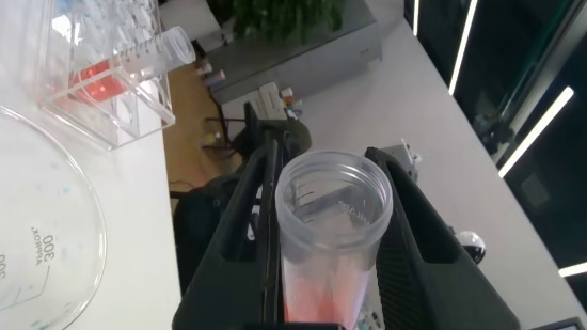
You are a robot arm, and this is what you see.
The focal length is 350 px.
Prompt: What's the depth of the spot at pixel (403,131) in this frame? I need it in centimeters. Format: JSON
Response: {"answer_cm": 335.4}

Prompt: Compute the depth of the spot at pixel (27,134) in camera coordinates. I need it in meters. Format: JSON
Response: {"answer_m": 0.257}

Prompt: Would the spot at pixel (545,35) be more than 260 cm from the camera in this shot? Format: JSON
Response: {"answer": true}

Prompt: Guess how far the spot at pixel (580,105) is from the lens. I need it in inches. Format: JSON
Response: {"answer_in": 136.0}

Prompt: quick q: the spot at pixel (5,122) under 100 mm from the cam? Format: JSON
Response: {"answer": false}

